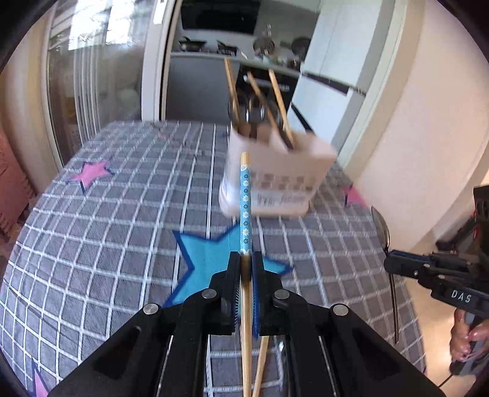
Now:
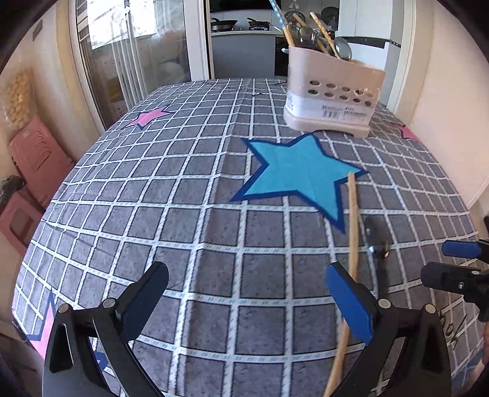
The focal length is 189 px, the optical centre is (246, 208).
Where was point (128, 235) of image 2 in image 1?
[85, 328]
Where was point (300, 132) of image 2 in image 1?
[232, 219]
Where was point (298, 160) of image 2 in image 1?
[224, 261]
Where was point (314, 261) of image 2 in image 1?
[229, 363]
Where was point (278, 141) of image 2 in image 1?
[207, 236]
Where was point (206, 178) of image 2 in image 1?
[139, 281]
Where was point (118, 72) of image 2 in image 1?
[75, 94]
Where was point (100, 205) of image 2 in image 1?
[54, 290]
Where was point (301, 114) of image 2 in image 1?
[234, 204]
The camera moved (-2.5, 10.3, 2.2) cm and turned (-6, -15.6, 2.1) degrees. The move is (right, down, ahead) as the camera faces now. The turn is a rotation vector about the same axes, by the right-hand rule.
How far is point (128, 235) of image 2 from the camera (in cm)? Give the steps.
In image 1: (85, 328)
Lens distortion: too large to triangulate
Estimated depth ≈ 15.8 cm
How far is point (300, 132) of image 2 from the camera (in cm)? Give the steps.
In image 1: (232, 219)
Lens distortion: too large to triangulate
Estimated depth ≈ 26.4 cm
